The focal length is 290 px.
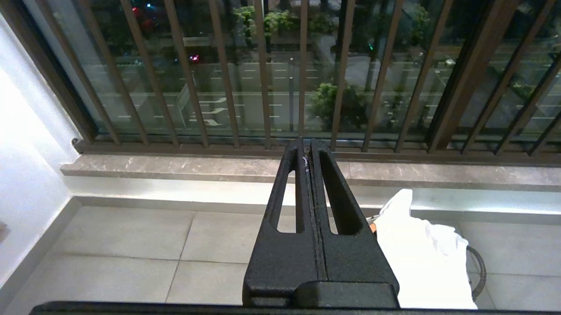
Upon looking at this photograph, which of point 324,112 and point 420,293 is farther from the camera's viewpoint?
point 324,112

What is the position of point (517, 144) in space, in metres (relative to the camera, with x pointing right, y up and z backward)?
(0.894, 0.053, -1.080)

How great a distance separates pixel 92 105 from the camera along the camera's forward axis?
3.730ft

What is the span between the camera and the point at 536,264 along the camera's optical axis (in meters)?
1.103

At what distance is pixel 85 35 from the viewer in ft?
2.971

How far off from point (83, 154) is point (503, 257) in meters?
1.764

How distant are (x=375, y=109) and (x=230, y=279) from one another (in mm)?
826

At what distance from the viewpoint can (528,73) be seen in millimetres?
879

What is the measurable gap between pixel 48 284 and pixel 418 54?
5.120 ft

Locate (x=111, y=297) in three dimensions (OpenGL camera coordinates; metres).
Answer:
(-0.636, -0.522, -1.066)

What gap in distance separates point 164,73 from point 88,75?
0.291 meters

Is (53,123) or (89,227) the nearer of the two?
(53,123)

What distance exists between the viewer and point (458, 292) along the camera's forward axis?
0.669 metres

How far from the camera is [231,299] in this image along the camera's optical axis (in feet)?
3.443

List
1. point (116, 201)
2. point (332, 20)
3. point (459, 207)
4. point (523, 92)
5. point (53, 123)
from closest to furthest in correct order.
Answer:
point (332, 20) → point (523, 92) → point (53, 123) → point (459, 207) → point (116, 201)

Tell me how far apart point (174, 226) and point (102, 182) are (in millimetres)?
367

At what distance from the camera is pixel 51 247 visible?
121.0 cm

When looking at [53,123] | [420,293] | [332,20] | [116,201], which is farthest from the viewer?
[116,201]

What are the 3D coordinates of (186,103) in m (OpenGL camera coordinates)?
(-0.343, 0.200, -1.049)

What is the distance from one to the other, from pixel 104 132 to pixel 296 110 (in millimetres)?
833

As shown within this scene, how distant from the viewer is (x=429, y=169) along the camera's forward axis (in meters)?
1.105

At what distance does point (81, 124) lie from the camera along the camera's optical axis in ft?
3.756
